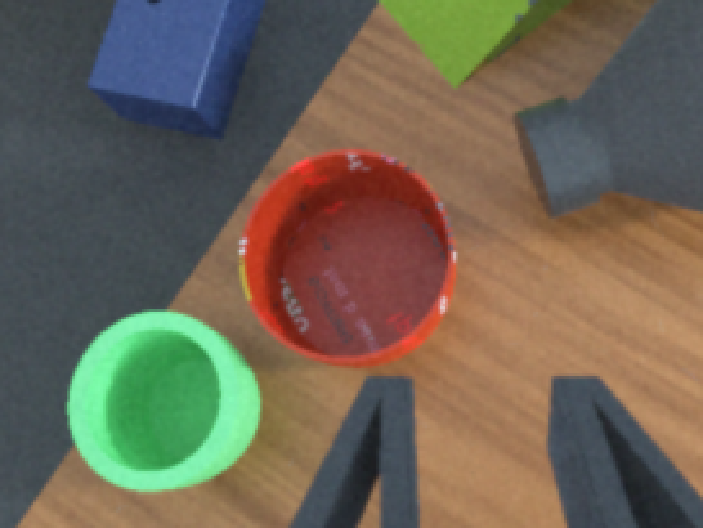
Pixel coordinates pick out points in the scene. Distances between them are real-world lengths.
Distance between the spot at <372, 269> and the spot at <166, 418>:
74 millimetres
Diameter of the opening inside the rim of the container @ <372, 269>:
54 millimetres
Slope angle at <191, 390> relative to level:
0°
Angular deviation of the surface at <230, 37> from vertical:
1°
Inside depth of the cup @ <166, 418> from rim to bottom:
36 millimetres
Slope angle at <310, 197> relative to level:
83°
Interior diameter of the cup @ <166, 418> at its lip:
36 millimetres
